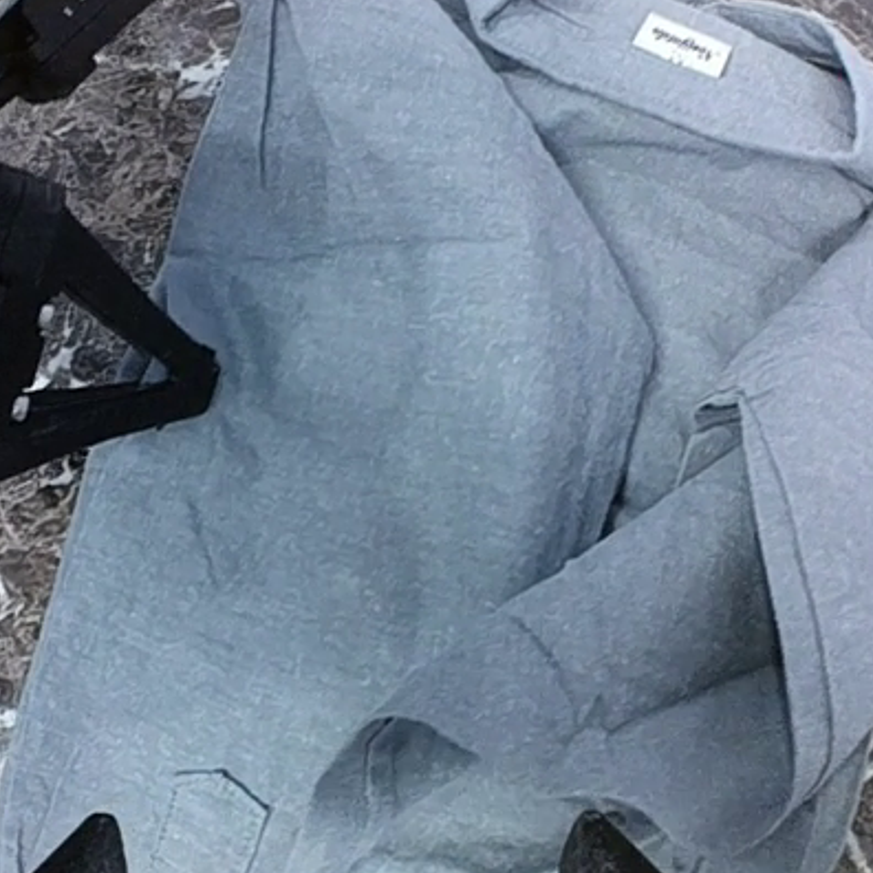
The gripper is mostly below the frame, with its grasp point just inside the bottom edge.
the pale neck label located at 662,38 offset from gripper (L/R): 110 mm to the right
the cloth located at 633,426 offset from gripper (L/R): 85 mm to the right
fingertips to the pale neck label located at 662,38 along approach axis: 198 mm
